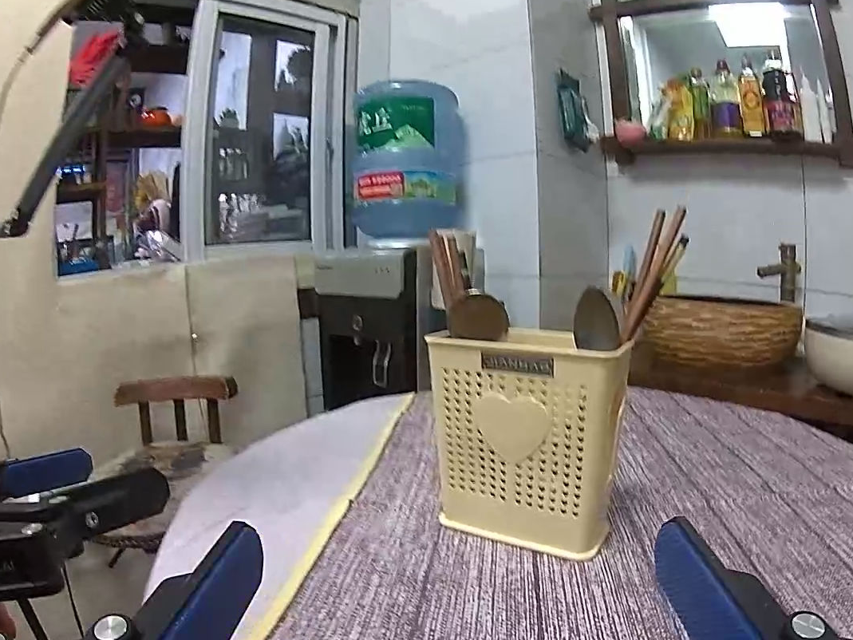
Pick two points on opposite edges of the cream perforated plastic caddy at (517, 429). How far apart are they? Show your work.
Physical size: about 16.5 cm
Endpoints: (503, 541), (530, 330)
Size in the image = sqrt((530 - 503)^2 + (541 - 330)^2) = 213 px
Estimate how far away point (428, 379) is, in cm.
108.5
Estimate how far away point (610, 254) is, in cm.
136.1
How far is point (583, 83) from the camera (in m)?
1.15
